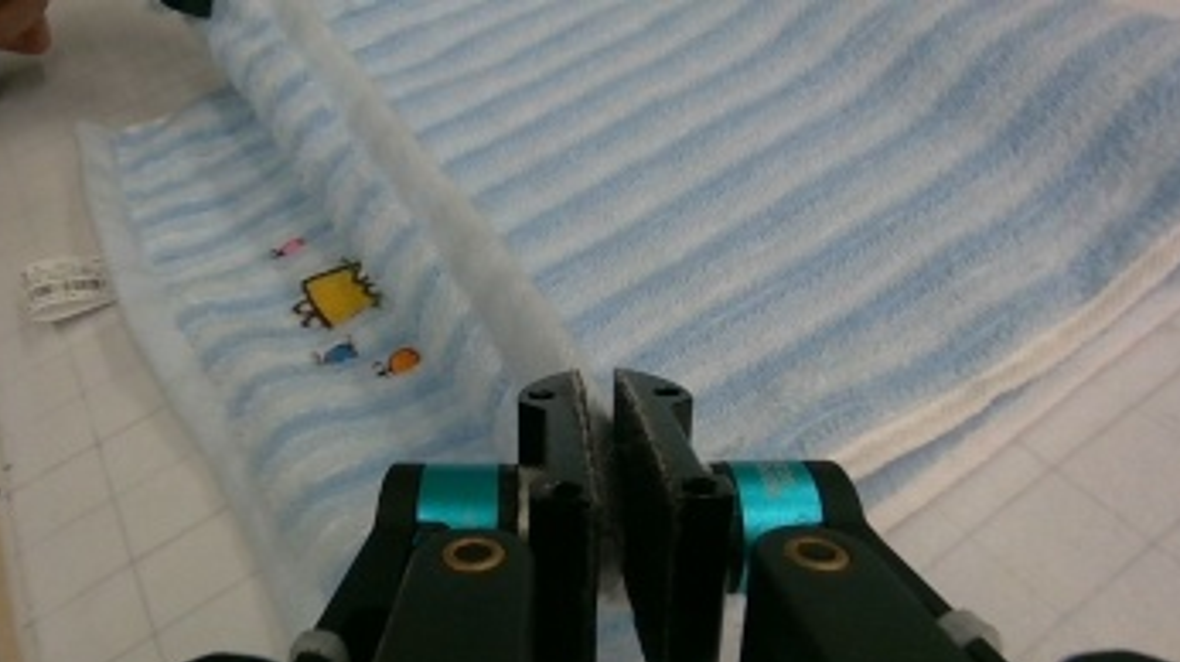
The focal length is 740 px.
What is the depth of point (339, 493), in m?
0.16
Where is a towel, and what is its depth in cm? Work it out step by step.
Position in the image: (850, 213)
Opposite edges: (127, 315), (1161, 315)
Span in pixels = 1161 - 127 = 1034 px
Actual span ~ 25.1 cm
Distance = focal length * actual span / span in pixels = 740 * 25.1 / 1034 = 18.0 cm
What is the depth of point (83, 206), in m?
0.25
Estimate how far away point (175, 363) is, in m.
0.19
